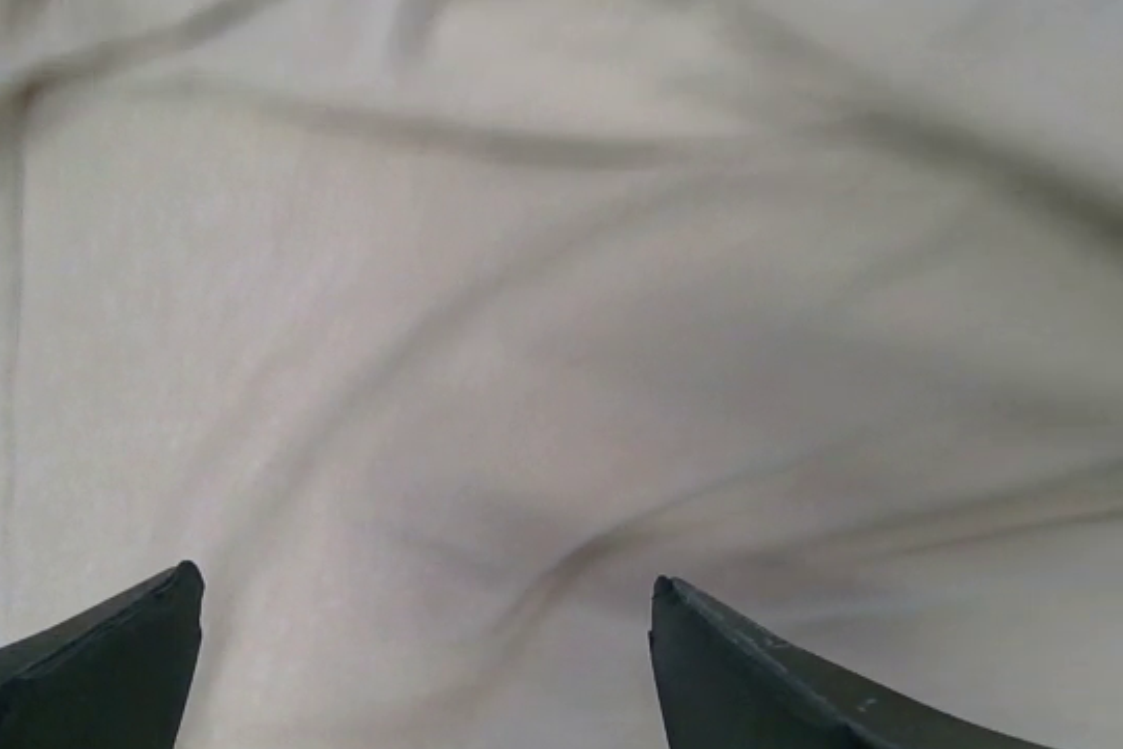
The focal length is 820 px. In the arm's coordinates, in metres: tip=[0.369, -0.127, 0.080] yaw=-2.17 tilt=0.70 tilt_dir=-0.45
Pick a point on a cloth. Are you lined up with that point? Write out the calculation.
Cloth: at (455, 314)
Going straight down, the gripper lands at: (468, 512)
Gap right in the image ≈ -0.003 m
Gap up in the image ≈ 0.051 m
Image right, in the arm's axes = (cos(yaw), sin(yaw)) = (cos(-2.17), sin(-2.17)) = (-0.564, -0.826)
Image up, in the arm's axes = (-sin(yaw), cos(yaw)) = (0.826, -0.564)
Move = gap right * image right + gap up * image up = -0.003 * (-0.564, -0.826) + 0.051 * (0.826, -0.564) = (0.044, -0.026) m
Target = tip + move = (0.369, -0.127) + (0.044, -0.026) = (0.413, -0.153) m
Length of the move = sqrt(0.044^2 + (-0.026)^2) = 0.051 m
Lined up (within 0.02 m)? 0.051 >= 0.02, so no
